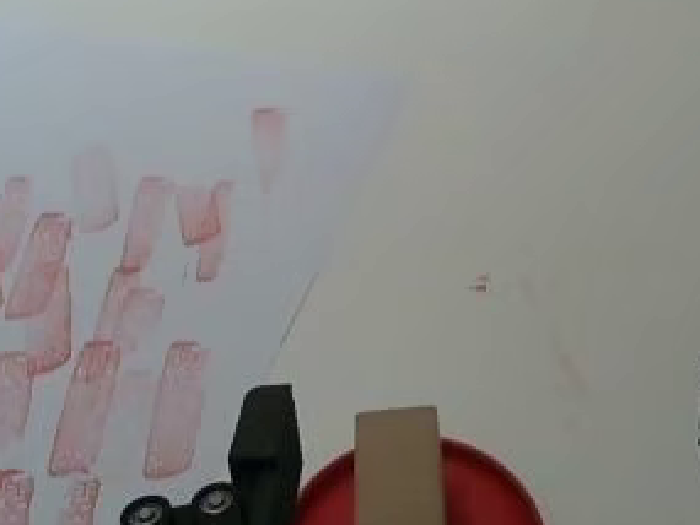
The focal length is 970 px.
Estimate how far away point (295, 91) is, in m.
0.358
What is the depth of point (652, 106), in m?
0.345
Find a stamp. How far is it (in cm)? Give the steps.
Position in the image: (399, 513)
Edges: (355, 519), (443, 513)
Size in pixels = sqrt((443 - 355)^2 + (519 - 513)^2) = 88 px
True size: about 1.9 cm
Depth = focal length * true size / size in pixels = 970 * 1.9 / 88 = 20.9 cm
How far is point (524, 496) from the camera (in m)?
0.231
